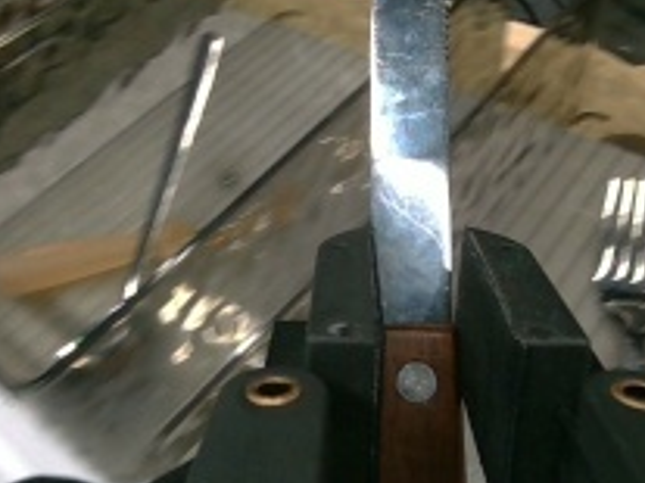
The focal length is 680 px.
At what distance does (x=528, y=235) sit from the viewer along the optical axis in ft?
0.913

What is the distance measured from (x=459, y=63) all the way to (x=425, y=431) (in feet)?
0.766

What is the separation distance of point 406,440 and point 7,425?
21.7 centimetres

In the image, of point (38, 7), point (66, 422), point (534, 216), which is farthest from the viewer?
point (38, 7)

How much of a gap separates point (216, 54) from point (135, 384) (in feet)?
0.755

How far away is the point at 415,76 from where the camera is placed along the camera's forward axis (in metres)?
0.109

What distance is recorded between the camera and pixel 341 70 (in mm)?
364

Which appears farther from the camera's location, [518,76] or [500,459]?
[518,76]

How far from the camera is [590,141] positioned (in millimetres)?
309

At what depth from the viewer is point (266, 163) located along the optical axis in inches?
12.80

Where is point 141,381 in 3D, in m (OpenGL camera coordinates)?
(-0.054, -0.042, -0.207)

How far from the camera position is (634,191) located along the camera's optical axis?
285mm

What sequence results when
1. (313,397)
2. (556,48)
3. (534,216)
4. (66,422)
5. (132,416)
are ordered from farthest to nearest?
(534,216) > (556,48) > (132,416) > (66,422) > (313,397)

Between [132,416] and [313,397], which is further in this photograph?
[132,416]

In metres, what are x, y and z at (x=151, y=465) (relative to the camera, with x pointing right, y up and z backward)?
(-0.058, -0.076, -0.232)

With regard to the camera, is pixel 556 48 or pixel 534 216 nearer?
pixel 556 48

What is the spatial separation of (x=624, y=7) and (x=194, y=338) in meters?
0.219

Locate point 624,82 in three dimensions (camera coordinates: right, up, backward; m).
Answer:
(0.136, 0.072, -0.298)

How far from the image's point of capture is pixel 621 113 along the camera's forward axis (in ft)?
1.005

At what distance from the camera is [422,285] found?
94 millimetres

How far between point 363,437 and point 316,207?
173mm

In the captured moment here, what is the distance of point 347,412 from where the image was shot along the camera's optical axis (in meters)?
0.073
